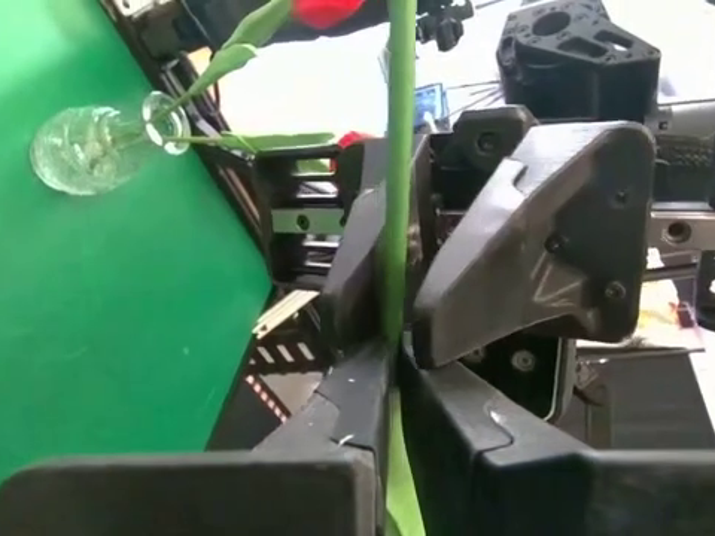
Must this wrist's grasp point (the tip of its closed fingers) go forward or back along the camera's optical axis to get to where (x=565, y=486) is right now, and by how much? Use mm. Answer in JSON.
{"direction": "back", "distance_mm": 72}

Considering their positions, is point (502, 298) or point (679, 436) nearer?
point (502, 298)

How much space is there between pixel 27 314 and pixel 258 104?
0.501m

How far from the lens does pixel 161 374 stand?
0.512 metres

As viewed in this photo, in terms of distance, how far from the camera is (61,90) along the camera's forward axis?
1.468 ft

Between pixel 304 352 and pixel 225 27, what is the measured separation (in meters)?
0.543

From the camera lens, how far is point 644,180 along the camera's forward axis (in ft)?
0.397

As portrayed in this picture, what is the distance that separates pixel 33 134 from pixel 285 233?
350mm

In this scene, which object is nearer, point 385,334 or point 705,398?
point 385,334

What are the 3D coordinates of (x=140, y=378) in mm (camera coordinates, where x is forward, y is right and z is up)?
(485, -221, -113)

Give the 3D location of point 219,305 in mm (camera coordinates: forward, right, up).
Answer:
(620, -178, -49)

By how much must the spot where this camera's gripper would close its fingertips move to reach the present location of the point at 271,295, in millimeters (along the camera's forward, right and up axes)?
(631, -140, -22)

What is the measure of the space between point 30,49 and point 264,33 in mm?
272

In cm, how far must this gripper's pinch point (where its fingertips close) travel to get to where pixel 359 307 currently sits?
1.5

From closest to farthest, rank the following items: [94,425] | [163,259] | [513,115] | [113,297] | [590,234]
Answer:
[590,234] → [513,115] → [94,425] → [113,297] → [163,259]

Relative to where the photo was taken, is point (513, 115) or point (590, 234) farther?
point (513, 115)

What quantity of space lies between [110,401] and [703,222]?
47.4 centimetres

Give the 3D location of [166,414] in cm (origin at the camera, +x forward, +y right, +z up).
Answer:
(50.8, -20.4, -15.7)

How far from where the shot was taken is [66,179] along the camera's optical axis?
1.345 feet

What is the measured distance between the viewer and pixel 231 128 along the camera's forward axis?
68.9 centimetres

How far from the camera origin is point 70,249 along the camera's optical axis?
1.421 feet

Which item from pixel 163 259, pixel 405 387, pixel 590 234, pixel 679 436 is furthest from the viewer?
pixel 679 436

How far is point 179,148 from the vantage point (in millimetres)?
391

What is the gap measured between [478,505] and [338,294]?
0.175 ft

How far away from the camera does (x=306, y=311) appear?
806mm

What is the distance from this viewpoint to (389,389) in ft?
0.273

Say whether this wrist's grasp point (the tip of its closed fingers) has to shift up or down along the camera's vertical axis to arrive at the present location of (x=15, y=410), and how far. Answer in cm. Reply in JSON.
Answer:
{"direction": "down", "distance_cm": 9.1}
